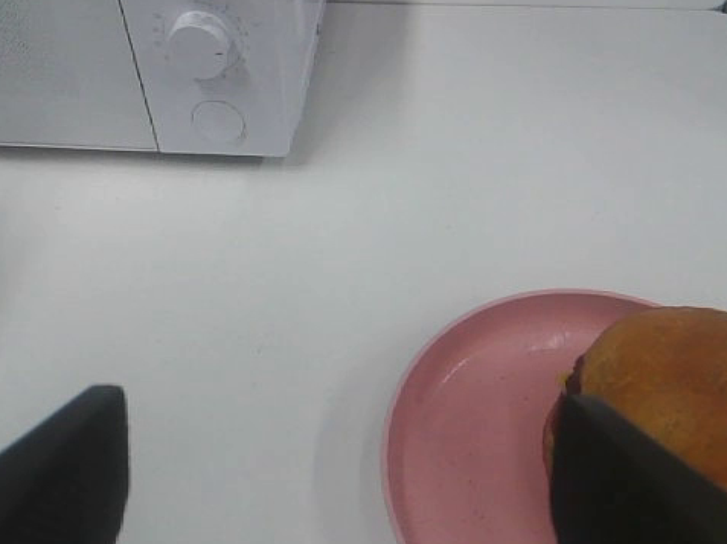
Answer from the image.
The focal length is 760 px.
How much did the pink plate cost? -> I can't tell the plate's price from a photo.
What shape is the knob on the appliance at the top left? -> Round
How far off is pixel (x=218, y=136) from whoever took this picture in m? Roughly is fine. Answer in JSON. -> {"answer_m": 0.51}
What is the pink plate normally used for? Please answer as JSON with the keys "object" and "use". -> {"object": "pink plate", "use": "holding or serving food"}
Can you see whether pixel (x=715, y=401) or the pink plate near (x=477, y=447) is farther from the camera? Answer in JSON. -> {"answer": "pink plate near (x=477, y=447)"}
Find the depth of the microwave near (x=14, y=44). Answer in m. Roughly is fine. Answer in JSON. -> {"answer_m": 0.46}
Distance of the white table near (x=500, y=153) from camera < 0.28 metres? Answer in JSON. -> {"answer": false}
